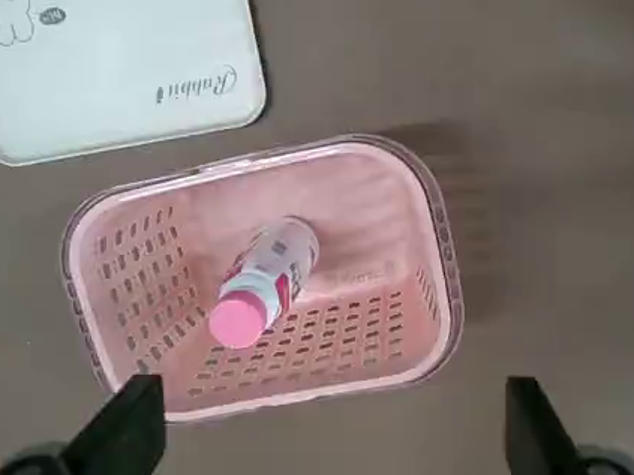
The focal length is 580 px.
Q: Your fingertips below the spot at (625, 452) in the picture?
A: no
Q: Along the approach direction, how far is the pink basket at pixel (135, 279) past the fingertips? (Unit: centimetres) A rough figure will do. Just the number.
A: 35
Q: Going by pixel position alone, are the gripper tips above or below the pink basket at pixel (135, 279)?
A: below
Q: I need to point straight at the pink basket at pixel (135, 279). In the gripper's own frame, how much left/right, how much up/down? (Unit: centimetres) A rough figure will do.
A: left by 21, then down by 7
